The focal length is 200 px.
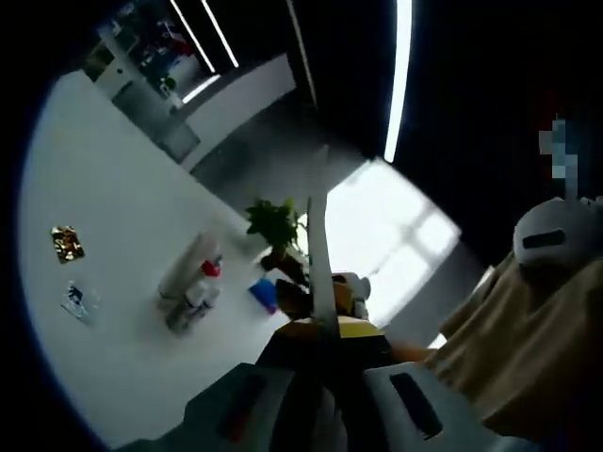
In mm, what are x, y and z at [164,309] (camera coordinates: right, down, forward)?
(-286, 141, 260)

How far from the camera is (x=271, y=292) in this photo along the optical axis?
704 millimetres

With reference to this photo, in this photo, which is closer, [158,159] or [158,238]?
[158,238]

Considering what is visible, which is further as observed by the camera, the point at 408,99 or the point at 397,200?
the point at 397,200

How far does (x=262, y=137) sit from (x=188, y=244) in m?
2.95

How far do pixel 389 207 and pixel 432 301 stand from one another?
1356mm

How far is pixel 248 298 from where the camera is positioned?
630mm

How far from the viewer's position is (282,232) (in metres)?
1.07

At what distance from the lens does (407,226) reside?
242.9 cm

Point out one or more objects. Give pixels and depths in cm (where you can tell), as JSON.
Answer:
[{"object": "thin pouch", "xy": [319, 254]}, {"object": "green plant", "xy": [274, 221], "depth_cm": 106.3}, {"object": "white table", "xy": [114, 207]}]

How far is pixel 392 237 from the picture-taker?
7.904ft

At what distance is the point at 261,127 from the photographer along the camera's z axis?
3.01 m

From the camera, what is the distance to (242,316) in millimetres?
504

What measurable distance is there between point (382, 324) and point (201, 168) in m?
3.65

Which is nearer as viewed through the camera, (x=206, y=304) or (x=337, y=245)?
(x=206, y=304)

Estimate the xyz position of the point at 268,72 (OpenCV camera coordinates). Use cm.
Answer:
(-72.4, -217.9, 200.3)

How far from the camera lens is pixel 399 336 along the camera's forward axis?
2.05m

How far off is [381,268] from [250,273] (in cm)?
183.2
